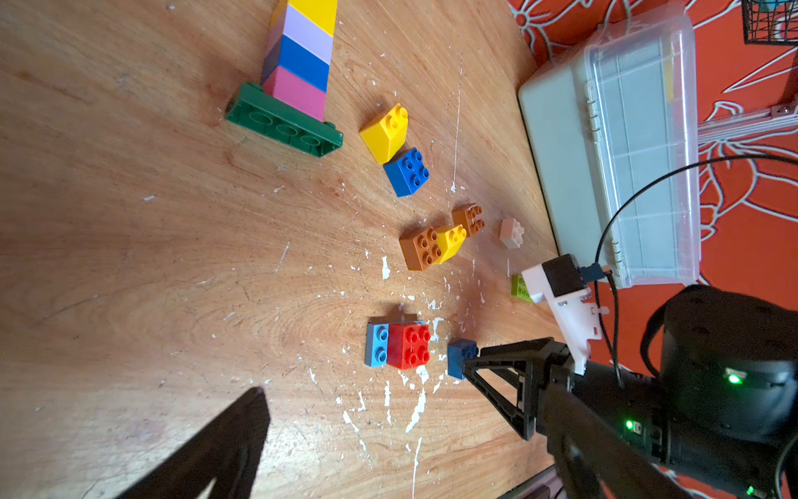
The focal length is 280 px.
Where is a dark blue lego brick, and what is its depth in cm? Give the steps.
Pixel: (408, 174)
Endpoints: (400, 157), (416, 190)
Apparent size = √((416 − 400)² + (190 − 157)²) = 37 px
Actual size ≈ 3.1 cm
Distance = focal length × actual size ÷ apparent size = 280 × 3.1 ÷ 37 = 23.5 cm
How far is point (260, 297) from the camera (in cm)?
17.9
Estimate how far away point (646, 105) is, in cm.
38.3
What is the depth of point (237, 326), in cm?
16.9
